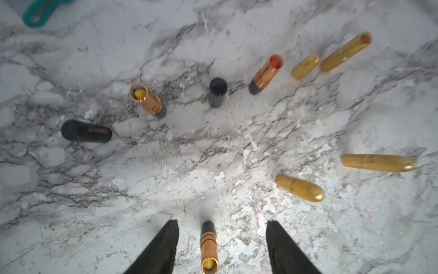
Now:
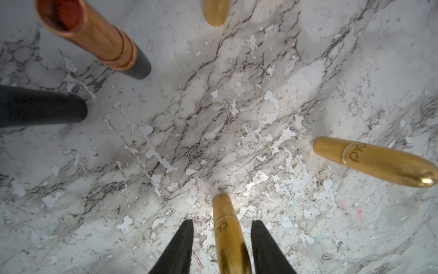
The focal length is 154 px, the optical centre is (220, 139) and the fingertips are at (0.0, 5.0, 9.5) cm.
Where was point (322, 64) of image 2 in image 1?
[349, 113]
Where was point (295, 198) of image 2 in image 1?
[327, 192]
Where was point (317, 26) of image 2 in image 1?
[347, 93]
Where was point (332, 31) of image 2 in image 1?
[355, 97]
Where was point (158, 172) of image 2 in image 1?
[248, 148]
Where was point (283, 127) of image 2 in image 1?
[324, 142]
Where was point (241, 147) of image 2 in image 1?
[298, 147]
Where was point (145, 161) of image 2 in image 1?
[243, 139]
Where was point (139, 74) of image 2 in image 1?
[254, 92]
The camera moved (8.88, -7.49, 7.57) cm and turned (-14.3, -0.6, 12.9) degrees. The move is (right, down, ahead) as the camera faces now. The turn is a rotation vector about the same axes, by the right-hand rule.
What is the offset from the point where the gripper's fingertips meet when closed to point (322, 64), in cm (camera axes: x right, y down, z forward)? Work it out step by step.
Same point in image 1: (349, 113)
Lens distortion: small
Without the rotation = (349, 113) rotated by (14.3, 0.6, -12.9) degrees = (351, 38)
Parallax in x = 351 − 322 = 29 px
Pixels from centre = 351 − 220 = 131 px
Depth = (focal length × move right − pixels from centre × move ahead) ÷ parallax = (154 × 8.88 − 131 × 7.57) ÷ 29 = (1367.52 − 991.67) ÷ 29 = 375.85 ÷ 29 = 13.0 cm
Right of the camera ≈ 8.6 cm
Down from the camera ≈ -5.9 cm
Offset = (right, down, depth) − fingertips = (8.6, -5.9, 13.0) − (0.0, 5.0, 9.5) = (8.6, -10.9, 3.5) cm
If I closed now, would that point be between the fingertips? no
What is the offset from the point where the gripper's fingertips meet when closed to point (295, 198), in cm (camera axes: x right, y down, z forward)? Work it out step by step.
Same point in image 1: (327, 192)
Lens distortion: small
Without the rotation = (327, 192) rotated by (14.3, 0.6, -12.9) degrees = (330, 128)
Parallax in y = 128 − 198 = -70 px
Pixels from centre = 128 − 139 = -11 px
Depth = (focal length × move down − pixels from centre × move ahead) ÷ parallax = (154 × (-7.49) − (-11) × 7.57) ÷ (-70) = (-1153.46 − (-83.27)) ÷ (-70) = -1070.19 ÷ (-70) = 15.3 cm
Right of the camera ≈ 7.4 cm
Down from the camera ≈ 5.5 cm
Offset = (right, down, depth) − fingertips = (7.4, 5.5, 15.3) − (0.0, 5.0, 9.5) = (7.4, 0.5, 5.8) cm
If I closed now, would that point be between the fingertips? no
